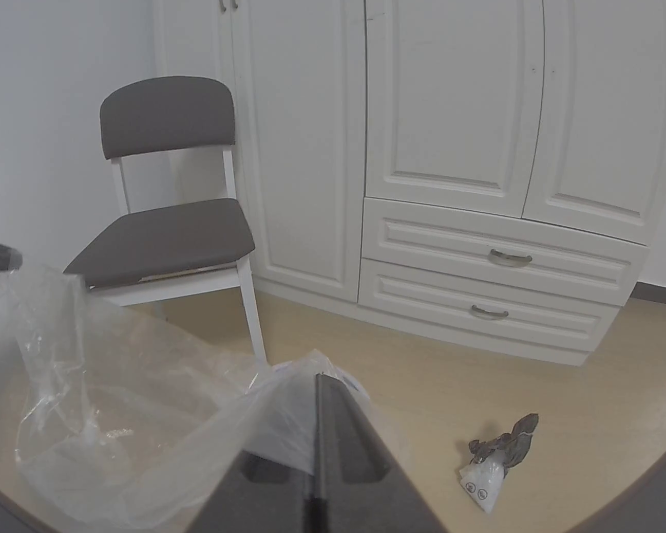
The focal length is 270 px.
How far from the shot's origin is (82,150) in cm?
69.4

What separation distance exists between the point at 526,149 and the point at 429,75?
27.0 cm

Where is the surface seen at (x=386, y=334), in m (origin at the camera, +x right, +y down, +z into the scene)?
(0.179, 0.225, 0.879)

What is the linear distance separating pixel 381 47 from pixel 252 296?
2.062 ft

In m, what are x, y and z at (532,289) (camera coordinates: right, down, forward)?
(0.537, 0.069, 0.631)

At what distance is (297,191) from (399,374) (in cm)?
60.8

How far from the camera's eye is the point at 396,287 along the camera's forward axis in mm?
800

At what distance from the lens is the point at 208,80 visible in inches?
22.82

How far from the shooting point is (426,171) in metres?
0.604

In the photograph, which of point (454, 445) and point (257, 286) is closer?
point (454, 445)

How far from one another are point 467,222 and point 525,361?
1.699 feet

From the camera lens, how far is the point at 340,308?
0.939m

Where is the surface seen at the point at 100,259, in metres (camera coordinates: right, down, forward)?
(-0.443, -0.004, 0.399)

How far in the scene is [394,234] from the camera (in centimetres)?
71.4

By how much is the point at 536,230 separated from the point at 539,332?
1.092ft

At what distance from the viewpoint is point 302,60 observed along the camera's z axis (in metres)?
0.559

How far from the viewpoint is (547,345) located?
696 millimetres

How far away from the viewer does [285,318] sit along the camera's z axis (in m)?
0.938

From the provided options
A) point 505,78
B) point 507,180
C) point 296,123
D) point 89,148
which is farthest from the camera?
point 89,148

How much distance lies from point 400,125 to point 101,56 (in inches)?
42.94

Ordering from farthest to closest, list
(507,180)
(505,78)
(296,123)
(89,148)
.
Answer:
1. (89,148)
2. (296,123)
3. (507,180)
4. (505,78)

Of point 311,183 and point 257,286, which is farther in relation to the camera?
point 257,286

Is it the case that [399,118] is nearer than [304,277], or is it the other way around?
[399,118]
